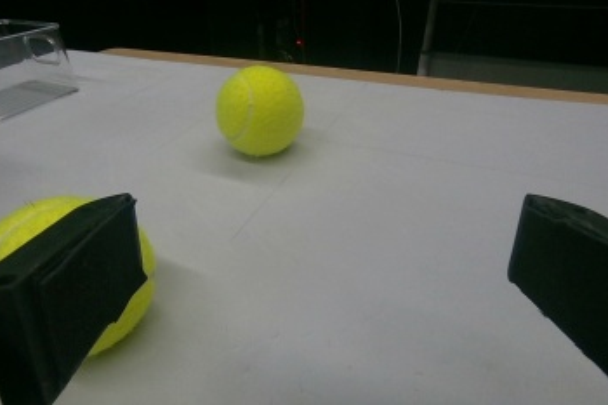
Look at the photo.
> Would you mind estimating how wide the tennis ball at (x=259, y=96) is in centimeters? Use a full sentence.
The real width of the tennis ball at (x=259, y=96) is roughly 6 cm.
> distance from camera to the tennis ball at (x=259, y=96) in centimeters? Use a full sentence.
From where the picture was taken, the tennis ball at (x=259, y=96) is about 25 cm away.
